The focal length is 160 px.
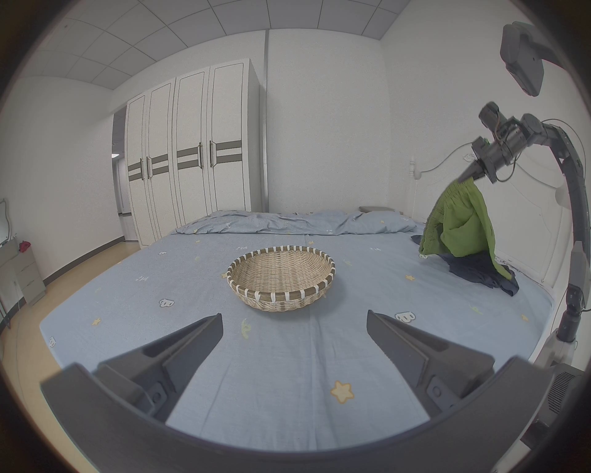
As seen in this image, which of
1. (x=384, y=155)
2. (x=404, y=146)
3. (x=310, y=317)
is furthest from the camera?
(x=384, y=155)

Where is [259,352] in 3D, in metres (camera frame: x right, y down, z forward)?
(-0.065, 0.209, 0.247)

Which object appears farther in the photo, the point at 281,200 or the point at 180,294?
the point at 281,200

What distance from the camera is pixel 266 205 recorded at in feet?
6.190

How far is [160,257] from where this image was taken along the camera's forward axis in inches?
23.28

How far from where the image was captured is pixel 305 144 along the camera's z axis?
1.684m

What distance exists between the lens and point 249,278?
0.458 metres

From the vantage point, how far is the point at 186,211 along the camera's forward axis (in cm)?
139.2

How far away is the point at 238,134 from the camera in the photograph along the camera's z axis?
1187mm

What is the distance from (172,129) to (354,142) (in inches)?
77.20

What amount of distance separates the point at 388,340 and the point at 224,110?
1.697 metres

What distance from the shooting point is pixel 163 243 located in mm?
766

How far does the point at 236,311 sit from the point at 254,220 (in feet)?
2.214

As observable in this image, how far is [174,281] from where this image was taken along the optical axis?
438 millimetres

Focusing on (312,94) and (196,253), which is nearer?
(196,253)

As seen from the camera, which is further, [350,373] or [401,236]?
[401,236]

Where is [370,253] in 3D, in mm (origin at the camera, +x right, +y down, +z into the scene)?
(319, 70, 644)

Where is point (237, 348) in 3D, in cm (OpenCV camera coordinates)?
(-10.9, 20.8, 25.2)

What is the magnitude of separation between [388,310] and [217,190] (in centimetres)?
149.9

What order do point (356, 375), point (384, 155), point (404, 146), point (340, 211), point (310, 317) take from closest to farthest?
point (356, 375), point (310, 317), point (340, 211), point (404, 146), point (384, 155)

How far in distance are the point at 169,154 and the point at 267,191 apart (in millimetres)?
1141

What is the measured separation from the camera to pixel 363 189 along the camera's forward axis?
1849mm

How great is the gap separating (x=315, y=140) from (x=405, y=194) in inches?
45.94
